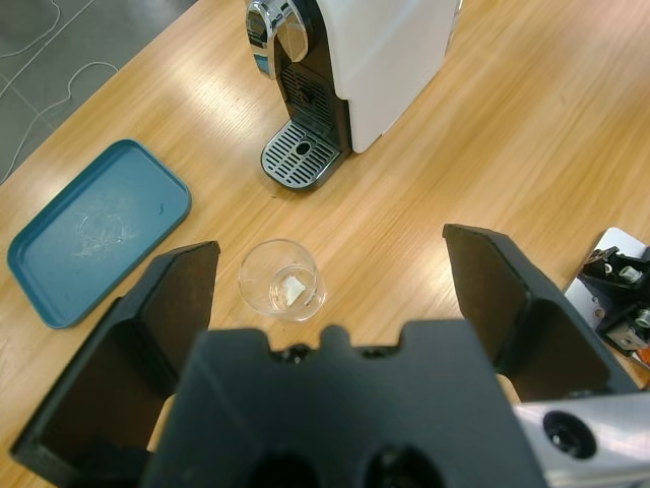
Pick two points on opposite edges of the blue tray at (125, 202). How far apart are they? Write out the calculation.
Physical span ≈ 24.1 cm
Opposite edges: (29, 296), (162, 165)
Span in pixels = √((162 − 29)² + (296 − 165)²) = 187 px
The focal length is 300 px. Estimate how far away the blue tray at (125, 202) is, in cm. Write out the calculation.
Distance from the camera = focal length × physical span ÷ span in pixels = 300 × 24.1 ÷ 187 = 38.7 cm
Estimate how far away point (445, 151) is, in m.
0.37
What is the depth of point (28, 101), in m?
1.62
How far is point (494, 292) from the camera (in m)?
0.09
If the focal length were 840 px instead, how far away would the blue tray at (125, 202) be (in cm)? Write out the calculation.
Distance from the camera = focal length × physical span ÷ span in pixels = 840 × 24.1 ÷ 187 = 108.3 cm
